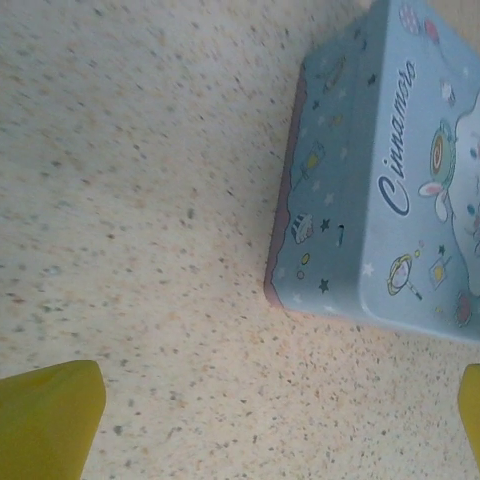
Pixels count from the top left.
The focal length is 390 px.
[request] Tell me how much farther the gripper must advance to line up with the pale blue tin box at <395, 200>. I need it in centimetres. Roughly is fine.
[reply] 10 cm
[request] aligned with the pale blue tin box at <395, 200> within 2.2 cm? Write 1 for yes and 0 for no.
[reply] 0
